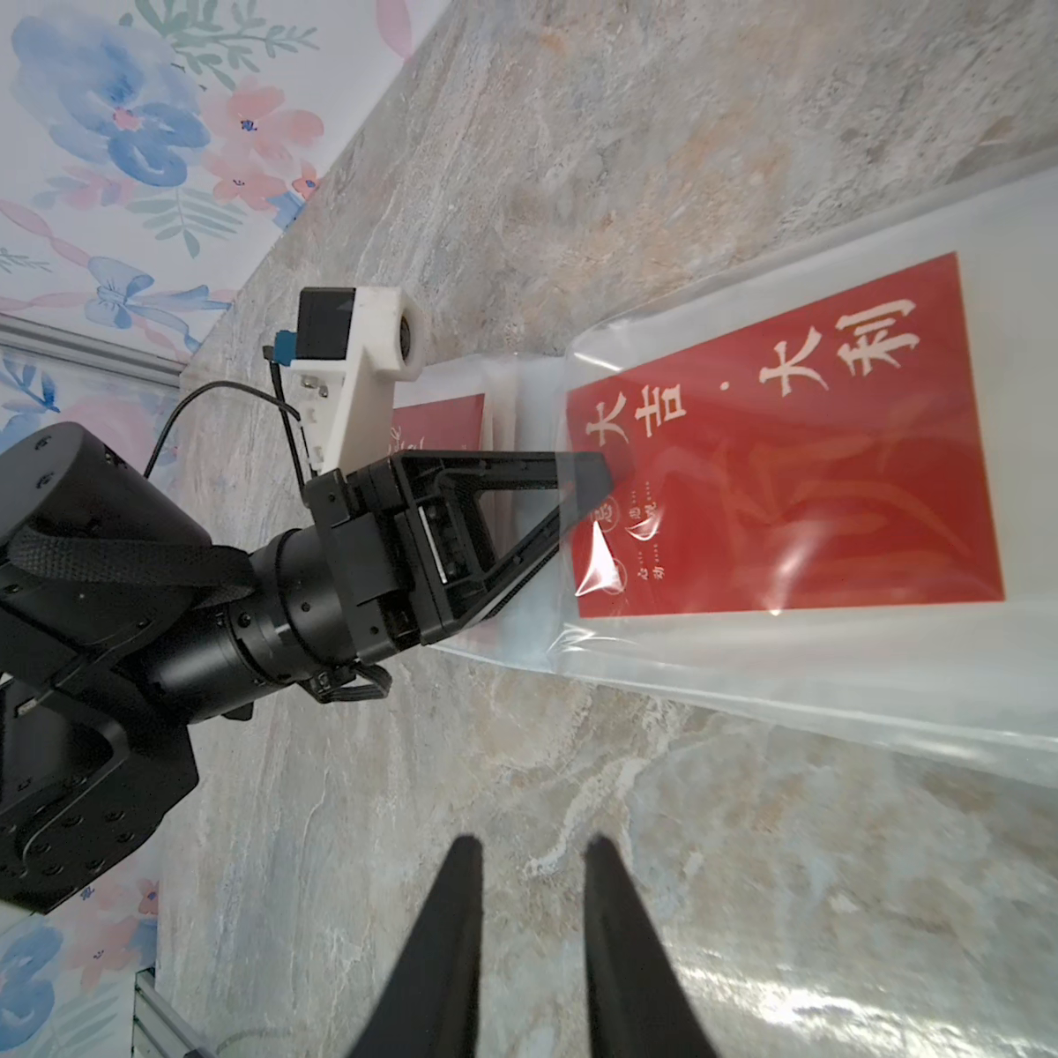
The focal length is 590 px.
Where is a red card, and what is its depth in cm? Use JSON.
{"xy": [794, 453], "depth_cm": 20.3}
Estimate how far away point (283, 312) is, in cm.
58.4
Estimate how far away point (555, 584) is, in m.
0.27
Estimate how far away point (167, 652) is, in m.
0.23
